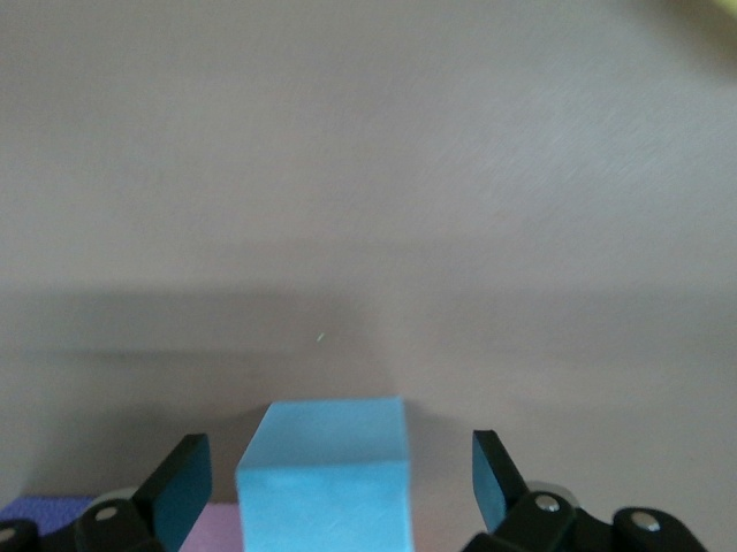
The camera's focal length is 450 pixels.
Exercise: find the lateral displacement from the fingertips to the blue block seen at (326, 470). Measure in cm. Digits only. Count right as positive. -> -0.3
